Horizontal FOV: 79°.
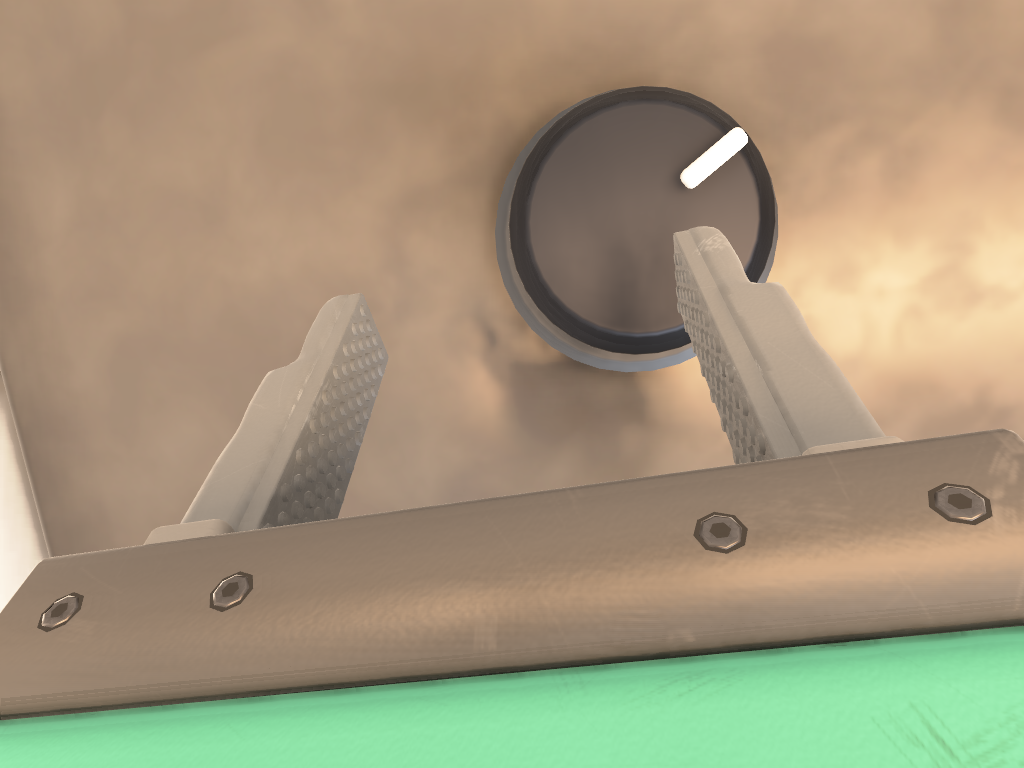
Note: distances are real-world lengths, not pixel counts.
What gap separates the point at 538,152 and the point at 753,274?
0.079 meters

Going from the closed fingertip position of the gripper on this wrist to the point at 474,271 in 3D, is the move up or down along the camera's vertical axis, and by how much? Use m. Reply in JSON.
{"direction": "up", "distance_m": 0.026}

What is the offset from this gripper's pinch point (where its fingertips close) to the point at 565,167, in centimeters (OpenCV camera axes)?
(1.5, -4.8, 4.6)

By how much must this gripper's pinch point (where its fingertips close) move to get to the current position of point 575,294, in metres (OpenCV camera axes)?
(0.018, -0.008, 0.050)

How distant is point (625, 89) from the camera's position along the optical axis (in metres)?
0.198

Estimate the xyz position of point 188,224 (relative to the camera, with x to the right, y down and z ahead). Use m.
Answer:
(-0.140, -0.069, 0.270)

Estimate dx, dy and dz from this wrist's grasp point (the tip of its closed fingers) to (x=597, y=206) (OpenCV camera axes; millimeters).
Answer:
(25, -36, 46)

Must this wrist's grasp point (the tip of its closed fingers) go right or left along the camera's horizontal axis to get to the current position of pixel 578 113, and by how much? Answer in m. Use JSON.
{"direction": "right", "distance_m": 0.019}

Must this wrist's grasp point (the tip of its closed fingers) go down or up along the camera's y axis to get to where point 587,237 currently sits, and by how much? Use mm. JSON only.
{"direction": "up", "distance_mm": 26}

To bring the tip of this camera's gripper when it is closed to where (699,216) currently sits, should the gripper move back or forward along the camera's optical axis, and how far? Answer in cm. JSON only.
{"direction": "forward", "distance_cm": 4.2}

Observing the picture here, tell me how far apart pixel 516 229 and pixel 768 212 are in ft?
0.261

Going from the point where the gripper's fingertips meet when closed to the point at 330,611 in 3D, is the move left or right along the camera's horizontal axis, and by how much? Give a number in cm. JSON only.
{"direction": "left", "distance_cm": 2.0}

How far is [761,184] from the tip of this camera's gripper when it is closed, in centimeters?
9.5

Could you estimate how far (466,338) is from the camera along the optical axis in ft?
0.859

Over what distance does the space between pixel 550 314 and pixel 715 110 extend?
0.266 ft

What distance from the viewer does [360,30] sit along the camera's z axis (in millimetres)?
251

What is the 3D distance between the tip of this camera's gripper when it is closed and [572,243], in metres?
0.057

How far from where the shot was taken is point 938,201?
23.3 cm

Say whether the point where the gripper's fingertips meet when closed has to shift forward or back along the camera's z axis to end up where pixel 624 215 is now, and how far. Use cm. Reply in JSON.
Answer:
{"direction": "forward", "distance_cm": 4.5}

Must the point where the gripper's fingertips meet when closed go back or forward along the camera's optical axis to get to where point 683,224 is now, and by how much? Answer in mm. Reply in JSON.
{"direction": "forward", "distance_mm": 43}
